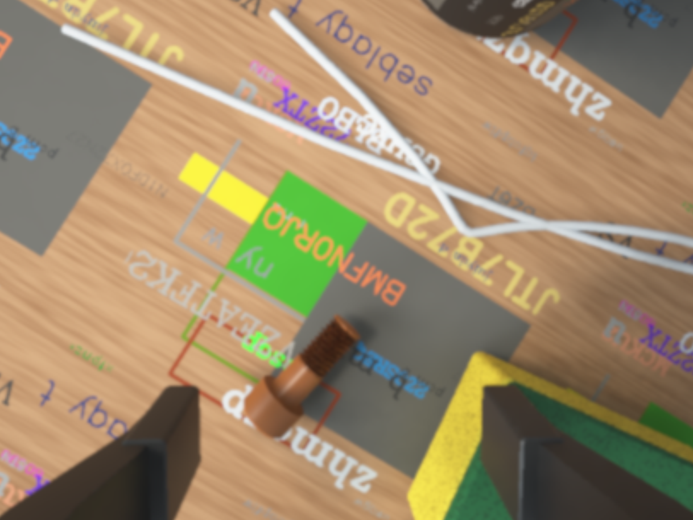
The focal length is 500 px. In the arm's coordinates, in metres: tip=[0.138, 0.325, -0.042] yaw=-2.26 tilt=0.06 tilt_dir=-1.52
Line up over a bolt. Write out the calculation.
Bolt: pixel (296, 382)
Going straight down, the gripper lands at: (334, 378)
Error right in the picture ≈ -0.013 m
Error up in the picture ≈ 0.005 m
Picture right, in the arm's axes = (cos(yaw), sin(yaw)) = (cos(-2.26), sin(-2.26)) = (-0.636, -0.772)
Picture up, in the arm's axes = (-sin(yaw), cos(yaw)) = (0.772, -0.636)
Move = error right * picture right + error up * picture up = -0.013 * (-0.636, -0.772) + 0.005 * (0.772, -0.636) = (0.012, 0.007) m
Target = tip + move = (0.138, 0.325) + (0.012, 0.007) = (0.150, 0.332) m
Length of the move = sqrt(0.012^2 + 0.007^2) = 0.014 m
Already lined up (within 0.02 m)? 0.014 < 0.02, so yes
